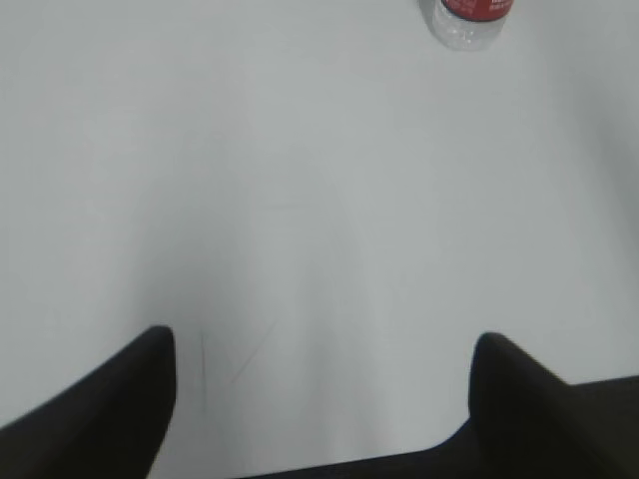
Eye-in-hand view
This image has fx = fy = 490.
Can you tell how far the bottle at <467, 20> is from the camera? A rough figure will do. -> 38 cm
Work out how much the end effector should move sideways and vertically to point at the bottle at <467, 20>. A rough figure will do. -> 11 cm right, 8 cm up
